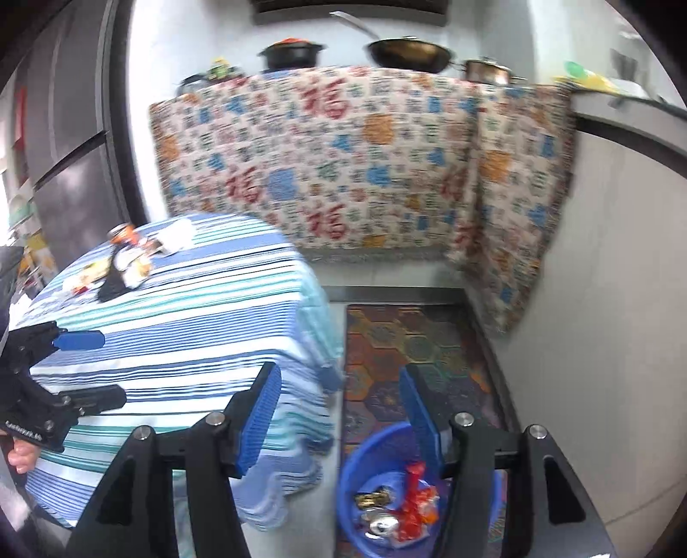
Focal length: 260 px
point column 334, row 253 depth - 830 millimetres
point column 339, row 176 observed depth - 679 millimetres
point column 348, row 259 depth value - 884 millimetres
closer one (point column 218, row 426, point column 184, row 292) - Point column 218, row 426
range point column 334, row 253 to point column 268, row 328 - 589 millimetres
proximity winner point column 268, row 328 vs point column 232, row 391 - Point column 232, row 391
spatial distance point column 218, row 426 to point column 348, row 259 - 834 millimetres
